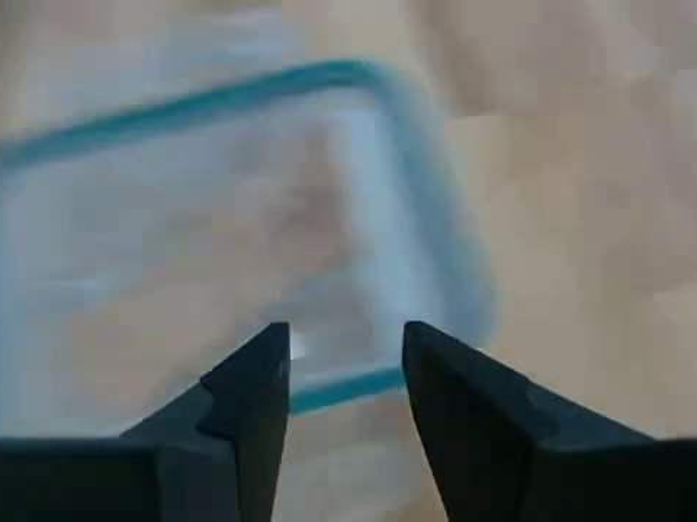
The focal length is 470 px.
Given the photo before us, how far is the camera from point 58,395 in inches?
8.58

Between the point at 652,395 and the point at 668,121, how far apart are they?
13.3cm

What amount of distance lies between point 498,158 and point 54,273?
230 millimetres

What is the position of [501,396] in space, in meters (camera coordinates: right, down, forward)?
(0.022, 0.020, 0.071)

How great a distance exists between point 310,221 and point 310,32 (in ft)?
0.371

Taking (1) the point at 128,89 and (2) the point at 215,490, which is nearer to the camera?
(2) the point at 215,490

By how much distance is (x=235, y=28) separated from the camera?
0.265m

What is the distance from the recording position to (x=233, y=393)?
68 millimetres

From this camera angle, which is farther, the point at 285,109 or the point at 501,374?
the point at 285,109

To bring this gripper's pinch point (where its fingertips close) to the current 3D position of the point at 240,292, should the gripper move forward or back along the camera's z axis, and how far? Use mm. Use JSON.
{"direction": "forward", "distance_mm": 111}

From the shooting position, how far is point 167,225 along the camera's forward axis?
0.231 meters

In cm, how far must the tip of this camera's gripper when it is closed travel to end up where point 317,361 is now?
10.5

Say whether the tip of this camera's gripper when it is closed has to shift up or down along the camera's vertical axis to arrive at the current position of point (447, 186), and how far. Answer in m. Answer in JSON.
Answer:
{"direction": "up", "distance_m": 0.056}

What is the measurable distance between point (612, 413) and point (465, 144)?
0.450 ft

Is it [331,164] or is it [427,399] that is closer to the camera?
[427,399]

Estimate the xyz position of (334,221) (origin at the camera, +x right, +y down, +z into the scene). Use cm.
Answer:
(-0.7, -1.9, 23.0)

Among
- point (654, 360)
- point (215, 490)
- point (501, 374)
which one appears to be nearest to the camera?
point (215, 490)

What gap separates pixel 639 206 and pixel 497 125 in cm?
7.6

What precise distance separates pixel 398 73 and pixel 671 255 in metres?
0.158

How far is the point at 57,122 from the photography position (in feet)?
0.821

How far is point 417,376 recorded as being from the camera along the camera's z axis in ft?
0.319

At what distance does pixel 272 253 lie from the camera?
226 millimetres

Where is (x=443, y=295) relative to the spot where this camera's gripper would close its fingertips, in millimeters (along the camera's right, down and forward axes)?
(42, -4, 108)

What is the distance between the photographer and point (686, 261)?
227 mm

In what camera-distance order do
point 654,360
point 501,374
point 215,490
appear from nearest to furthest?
point 215,490
point 501,374
point 654,360

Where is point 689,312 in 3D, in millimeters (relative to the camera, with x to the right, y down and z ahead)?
(151, 23, 221)

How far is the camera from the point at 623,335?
215 mm
